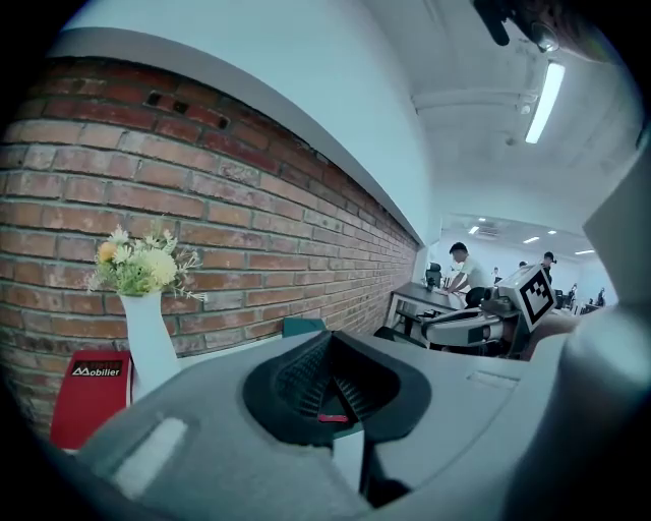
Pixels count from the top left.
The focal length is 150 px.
Give the depth of the teal lid at (303, 327) relative to the camera.
a: 15.5 centimeters
b: 50.4 centimeters
c: 8.6 centimeters
d: 28.0 centimeters
-> b: 50.4 centimeters
Give me the direct distance from the spot at (228, 157) to the teal lid at (303, 327).
a: 104.3 centimeters
b: 56.3 centimeters
-> b: 56.3 centimeters
Determine whether the spot at (410, 131) is located at a distance greater than 60 centimeters from the camera.
a: No
b: Yes
-> b: Yes
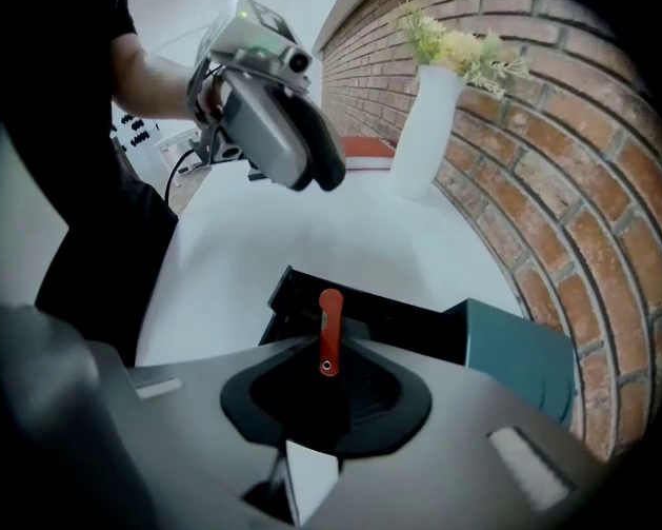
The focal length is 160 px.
Give the depth of the spot at (343, 265) relative to the camera.
a: 102.9 centimeters
b: 21.1 centimeters
c: 35.8 centimeters
d: 60.7 centimeters
-> b: 21.1 centimeters
Give me the direct distance from the spot at (363, 201) to the spot at (343, 265).
a: 10.1 centimeters
b: 14.6 centimeters
-> b: 14.6 centimeters
Determine whether the spot at (466, 215) is located at a distance greater than 55 centimeters from the camera.
a: No
b: Yes
-> a: No
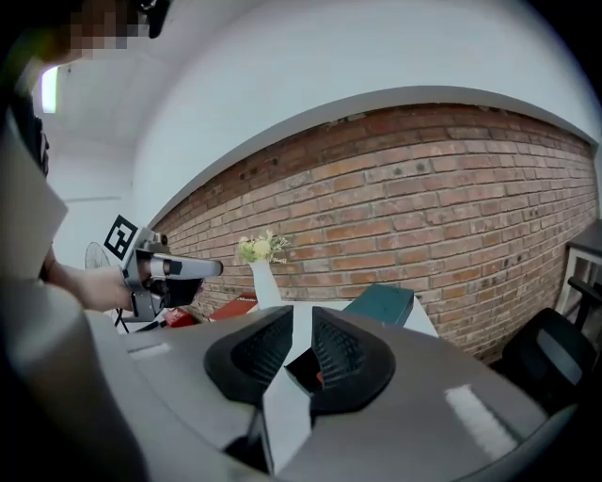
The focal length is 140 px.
Give the depth of the spot at (325, 242) relative to the camera.
a: 31.0 centimeters
b: 53.6 centimeters
c: 17.9 centimeters
-> b: 53.6 centimeters
Give me the direct distance from the spot at (334, 333) to the spot at (378, 128).
a: 122.8 centimeters
b: 61.3 centimeters
-> b: 61.3 centimeters
Determine whether the spot at (333, 353) is located at a distance greater than 19 centimeters from the camera.
a: Yes
b: No
-> b: No
